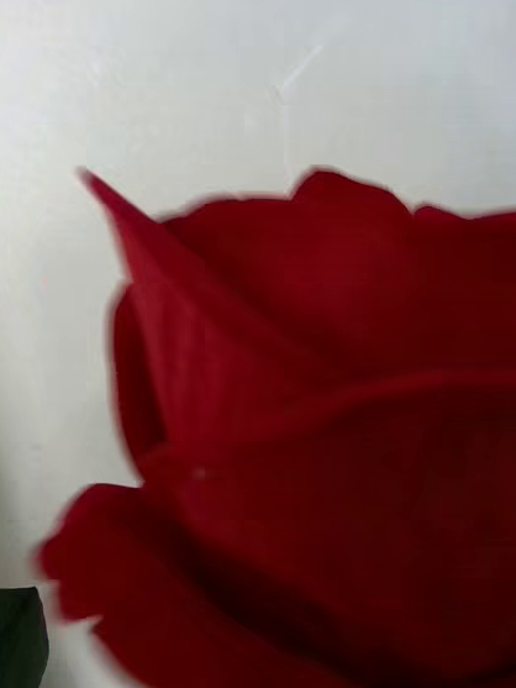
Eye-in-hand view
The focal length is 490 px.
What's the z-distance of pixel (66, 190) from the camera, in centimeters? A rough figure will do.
Approximately 10 cm.
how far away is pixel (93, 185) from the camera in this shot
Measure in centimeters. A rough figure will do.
Approximately 10 cm.
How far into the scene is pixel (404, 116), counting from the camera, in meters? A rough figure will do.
Approximately 0.09 m.
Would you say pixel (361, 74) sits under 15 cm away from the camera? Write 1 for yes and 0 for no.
1
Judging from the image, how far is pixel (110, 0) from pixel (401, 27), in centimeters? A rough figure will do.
Approximately 6 cm.
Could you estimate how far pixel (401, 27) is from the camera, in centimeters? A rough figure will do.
Approximately 9 cm.
